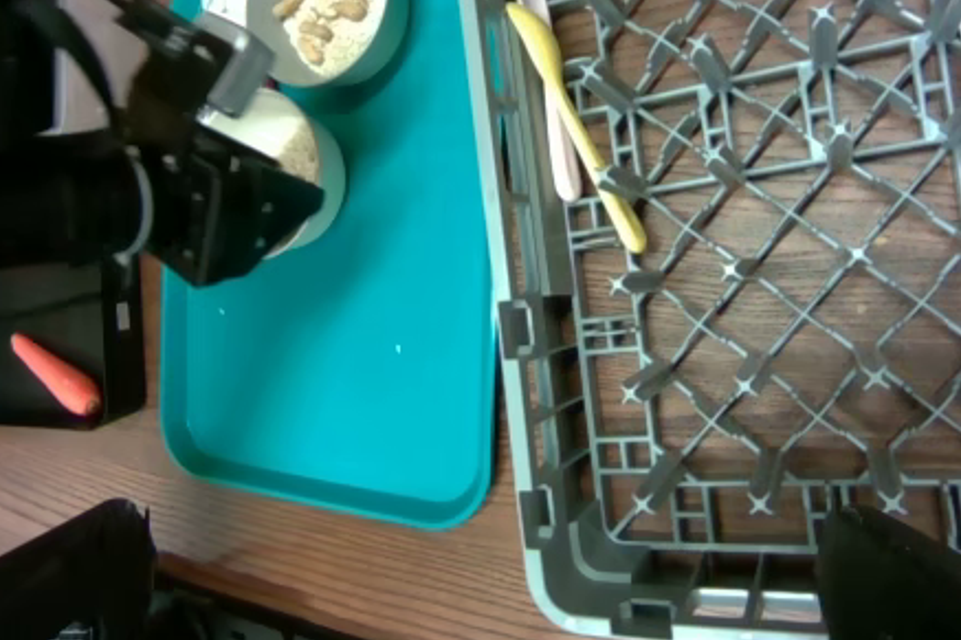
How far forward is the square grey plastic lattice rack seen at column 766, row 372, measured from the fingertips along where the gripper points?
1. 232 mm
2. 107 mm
1. 232 mm
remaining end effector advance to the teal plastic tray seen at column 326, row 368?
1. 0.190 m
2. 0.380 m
2. 0.380 m
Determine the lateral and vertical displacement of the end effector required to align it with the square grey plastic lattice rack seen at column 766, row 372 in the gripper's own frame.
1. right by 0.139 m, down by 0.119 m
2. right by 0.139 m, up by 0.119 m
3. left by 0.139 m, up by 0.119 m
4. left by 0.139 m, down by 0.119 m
1. right by 0.139 m, down by 0.119 m
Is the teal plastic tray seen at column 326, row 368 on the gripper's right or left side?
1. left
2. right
1. left
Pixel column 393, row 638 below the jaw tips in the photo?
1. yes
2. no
1. yes
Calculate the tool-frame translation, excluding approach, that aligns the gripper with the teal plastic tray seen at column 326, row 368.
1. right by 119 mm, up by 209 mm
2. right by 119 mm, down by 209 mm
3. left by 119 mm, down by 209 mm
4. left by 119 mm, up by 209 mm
3. left by 119 mm, down by 209 mm
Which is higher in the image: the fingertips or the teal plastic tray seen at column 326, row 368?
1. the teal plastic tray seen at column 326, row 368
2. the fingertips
1. the teal plastic tray seen at column 326, row 368
